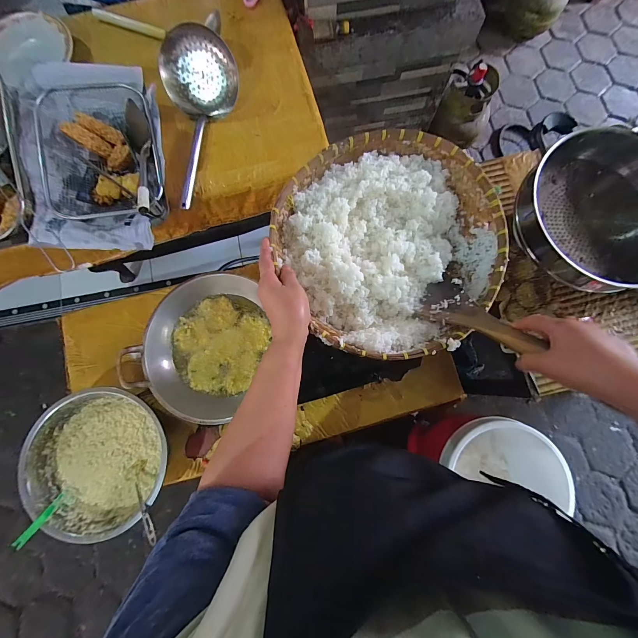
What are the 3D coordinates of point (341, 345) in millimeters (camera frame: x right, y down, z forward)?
(30, 35, 402)

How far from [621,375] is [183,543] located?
40.0 cm

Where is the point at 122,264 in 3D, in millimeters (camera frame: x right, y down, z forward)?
(-818, -226, 1240)

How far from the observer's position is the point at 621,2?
1573 mm

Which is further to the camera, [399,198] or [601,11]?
[601,11]

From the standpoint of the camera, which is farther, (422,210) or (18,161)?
(18,161)

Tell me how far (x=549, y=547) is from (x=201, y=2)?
117.7cm

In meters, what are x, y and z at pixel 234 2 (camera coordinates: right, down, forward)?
(-0.210, -0.789, 0.745)

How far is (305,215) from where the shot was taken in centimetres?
46.7

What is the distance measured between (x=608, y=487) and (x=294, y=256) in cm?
159.1

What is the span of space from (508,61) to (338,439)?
6.570 feet

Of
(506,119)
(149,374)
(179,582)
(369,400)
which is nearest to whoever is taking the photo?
(179,582)

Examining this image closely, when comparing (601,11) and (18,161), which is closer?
(18,161)

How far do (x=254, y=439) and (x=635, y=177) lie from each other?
0.898 m

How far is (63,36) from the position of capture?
0.682 metres

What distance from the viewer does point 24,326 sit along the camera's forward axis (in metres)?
1.289

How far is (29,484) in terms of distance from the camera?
0.804 meters

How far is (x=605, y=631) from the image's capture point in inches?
5.87

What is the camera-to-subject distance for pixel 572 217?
66.2 cm

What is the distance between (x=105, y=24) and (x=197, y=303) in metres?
0.709

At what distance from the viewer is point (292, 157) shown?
2.259 feet

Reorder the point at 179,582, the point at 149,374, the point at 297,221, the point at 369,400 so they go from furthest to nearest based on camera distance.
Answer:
1. the point at 369,400
2. the point at 149,374
3. the point at 297,221
4. the point at 179,582

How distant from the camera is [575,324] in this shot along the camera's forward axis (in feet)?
1.003
